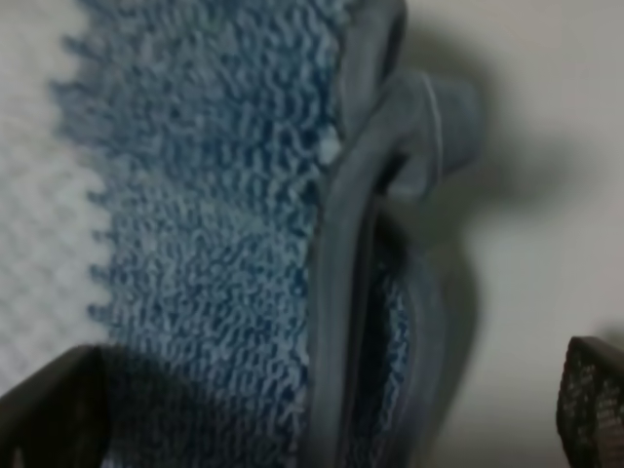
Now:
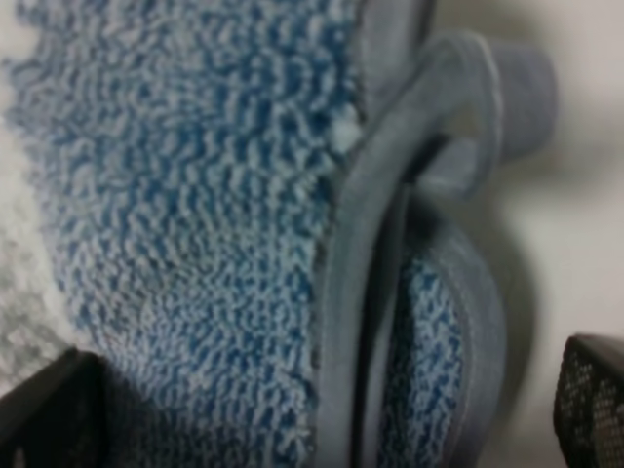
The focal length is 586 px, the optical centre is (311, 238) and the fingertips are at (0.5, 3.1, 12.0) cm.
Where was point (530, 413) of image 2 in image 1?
[461, 420]
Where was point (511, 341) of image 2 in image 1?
[448, 348]
